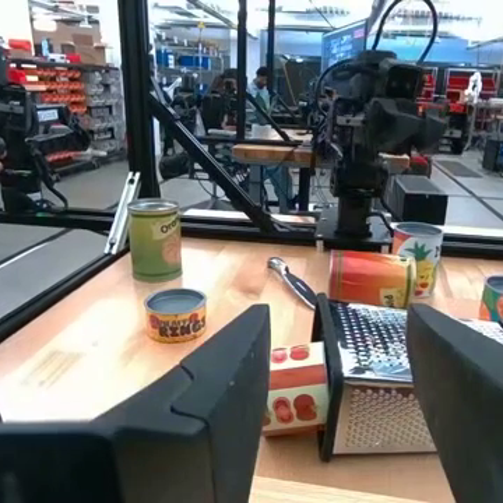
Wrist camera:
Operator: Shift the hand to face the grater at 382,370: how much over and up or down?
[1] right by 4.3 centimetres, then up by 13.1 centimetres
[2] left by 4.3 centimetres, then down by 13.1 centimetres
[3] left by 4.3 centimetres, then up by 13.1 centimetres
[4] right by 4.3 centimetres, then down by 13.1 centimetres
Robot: 4
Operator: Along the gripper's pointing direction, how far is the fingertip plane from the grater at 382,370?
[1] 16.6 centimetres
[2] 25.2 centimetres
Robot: 1
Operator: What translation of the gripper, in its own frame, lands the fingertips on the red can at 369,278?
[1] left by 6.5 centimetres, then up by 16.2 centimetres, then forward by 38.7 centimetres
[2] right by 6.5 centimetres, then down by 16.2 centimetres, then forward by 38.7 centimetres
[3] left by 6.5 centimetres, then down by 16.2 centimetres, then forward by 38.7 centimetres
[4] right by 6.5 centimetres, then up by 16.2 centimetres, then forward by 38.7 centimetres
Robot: 2
